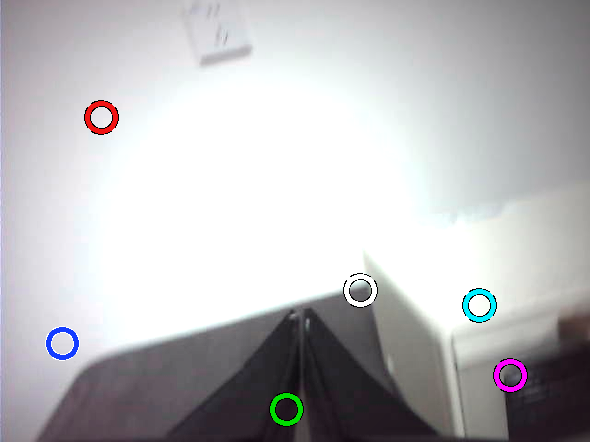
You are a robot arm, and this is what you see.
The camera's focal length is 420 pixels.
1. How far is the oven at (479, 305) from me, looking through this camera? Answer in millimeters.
Approximately 300 mm
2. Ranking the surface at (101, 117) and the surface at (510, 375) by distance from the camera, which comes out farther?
The surface at (101, 117)
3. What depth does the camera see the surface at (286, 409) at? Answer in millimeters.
Approximately 97 mm
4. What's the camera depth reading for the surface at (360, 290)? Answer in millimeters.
Approximately 789 mm
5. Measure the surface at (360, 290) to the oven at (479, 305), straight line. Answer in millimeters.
Approximately 494 mm
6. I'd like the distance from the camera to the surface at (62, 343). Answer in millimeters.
Approximately 755 mm
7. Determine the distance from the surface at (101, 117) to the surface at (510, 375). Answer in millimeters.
Approximately 659 mm
